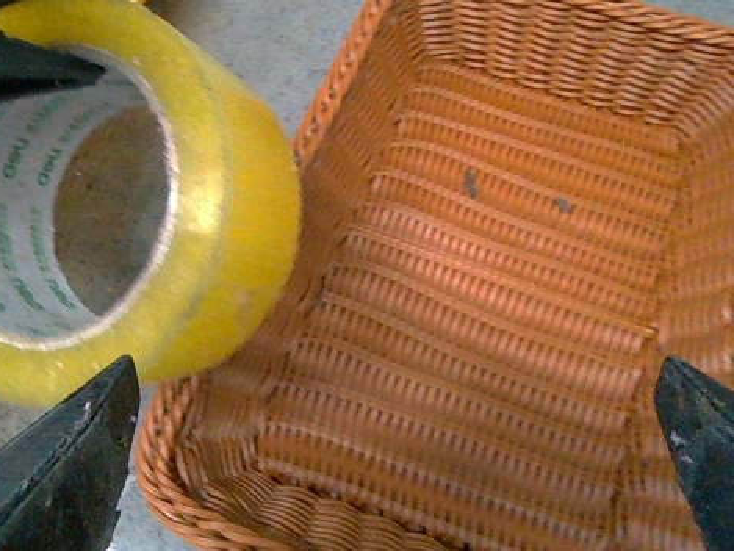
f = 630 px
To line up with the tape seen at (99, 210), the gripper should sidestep left.
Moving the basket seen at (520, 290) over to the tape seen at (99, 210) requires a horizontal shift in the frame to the left.
